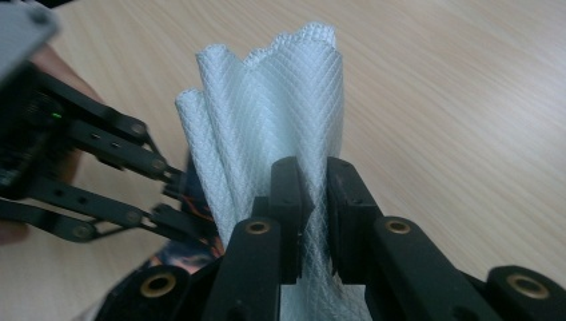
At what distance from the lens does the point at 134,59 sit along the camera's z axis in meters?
0.311

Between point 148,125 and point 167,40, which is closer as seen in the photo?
point 148,125

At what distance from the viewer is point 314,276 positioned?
0.085m

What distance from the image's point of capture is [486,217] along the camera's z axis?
0.201 m

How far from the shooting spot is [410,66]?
28.1cm

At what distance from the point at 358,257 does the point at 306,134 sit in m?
0.042

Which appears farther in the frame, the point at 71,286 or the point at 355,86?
the point at 355,86

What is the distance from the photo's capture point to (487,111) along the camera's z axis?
24.8cm

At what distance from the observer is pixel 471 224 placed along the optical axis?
199 millimetres

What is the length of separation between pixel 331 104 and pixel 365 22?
26.7cm

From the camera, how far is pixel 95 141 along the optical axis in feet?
0.479

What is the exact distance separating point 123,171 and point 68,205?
0.371 feet

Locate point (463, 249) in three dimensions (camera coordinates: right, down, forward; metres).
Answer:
(0.120, 0.059, 0.190)

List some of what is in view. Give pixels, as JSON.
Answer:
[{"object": "white mesh cloth", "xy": [267, 113]}]

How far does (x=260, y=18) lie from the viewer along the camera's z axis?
33.5 centimetres

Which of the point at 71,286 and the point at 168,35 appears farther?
the point at 168,35

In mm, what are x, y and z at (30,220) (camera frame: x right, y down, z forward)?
(-109, 26, 125)

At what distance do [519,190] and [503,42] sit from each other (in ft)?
0.563
